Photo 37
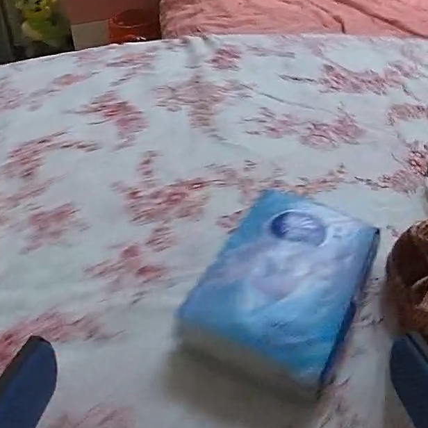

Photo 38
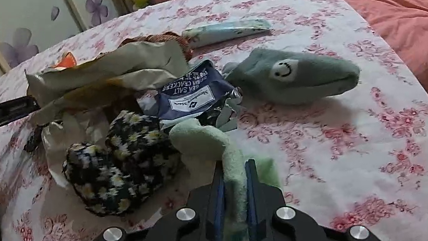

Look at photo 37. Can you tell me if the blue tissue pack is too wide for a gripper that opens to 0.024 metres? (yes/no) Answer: Yes
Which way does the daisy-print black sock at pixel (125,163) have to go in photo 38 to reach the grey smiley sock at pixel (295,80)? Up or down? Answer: Up
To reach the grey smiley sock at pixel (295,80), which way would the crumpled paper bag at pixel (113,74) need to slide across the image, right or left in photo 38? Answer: Right
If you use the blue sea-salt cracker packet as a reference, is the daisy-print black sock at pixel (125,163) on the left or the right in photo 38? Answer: Left
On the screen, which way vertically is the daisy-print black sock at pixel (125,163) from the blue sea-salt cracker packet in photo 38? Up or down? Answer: Down
